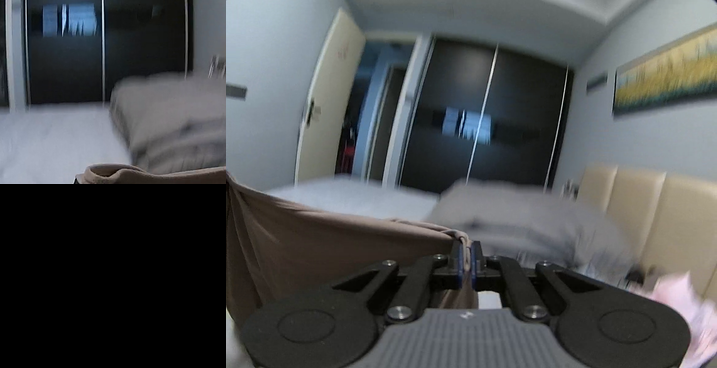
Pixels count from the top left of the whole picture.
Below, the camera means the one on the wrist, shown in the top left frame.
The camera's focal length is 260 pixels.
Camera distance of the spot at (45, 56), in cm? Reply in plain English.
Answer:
The spot at (45, 56) appears at a camera distance of 252.3 centimetres.
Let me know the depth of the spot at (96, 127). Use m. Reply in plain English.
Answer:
The spot at (96, 127) appears at a camera distance of 1.241 metres.
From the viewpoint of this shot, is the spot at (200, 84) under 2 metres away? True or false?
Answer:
True.
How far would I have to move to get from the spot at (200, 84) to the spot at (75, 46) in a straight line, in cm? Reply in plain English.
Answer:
The actual distance between the spot at (200, 84) and the spot at (75, 46) is close to 161.5 centimetres.
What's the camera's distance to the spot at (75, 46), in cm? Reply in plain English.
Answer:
Measured from the camera, the spot at (75, 46) is 254.7 centimetres away.
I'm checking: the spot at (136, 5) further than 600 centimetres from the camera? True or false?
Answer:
False.
